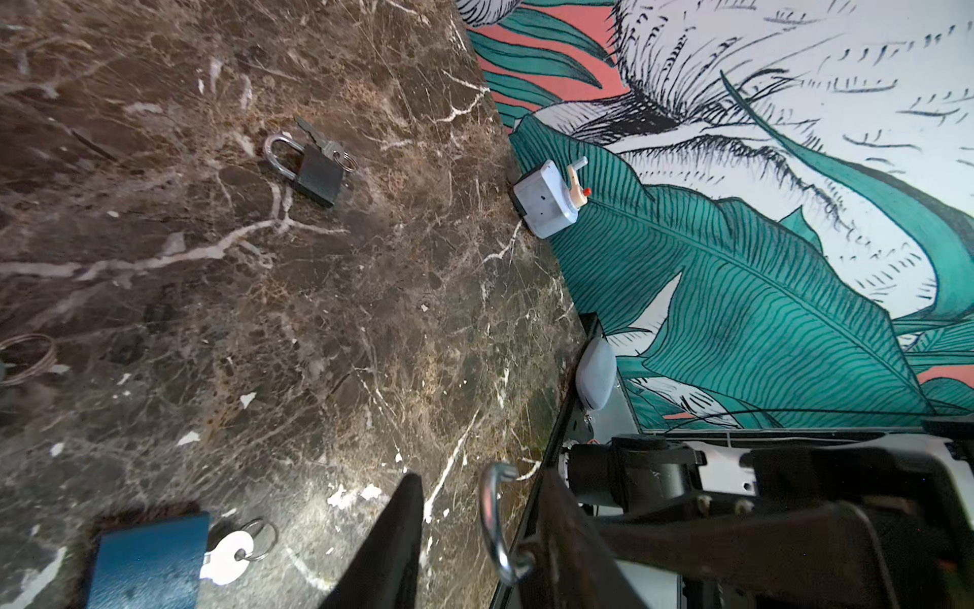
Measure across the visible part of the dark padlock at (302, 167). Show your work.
Physical size ~ 3.1 cm
Edge pixels: (291, 182), (318, 148)
Apparent size = sqrt((318 - 291)**2 + (182 - 148)**2) = 43 px
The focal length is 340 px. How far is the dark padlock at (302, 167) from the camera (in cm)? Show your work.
Depth = focal length * physical size / apparent size = 340 * 3.1 / 43 = 24.5 cm
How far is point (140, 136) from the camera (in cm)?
17.4
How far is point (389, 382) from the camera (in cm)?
26.0
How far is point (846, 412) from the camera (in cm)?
54.9
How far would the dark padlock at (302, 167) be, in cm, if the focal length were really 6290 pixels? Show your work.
Depth = focal length * physical size / apparent size = 6290 * 3.1 / 43 = 453.5 cm
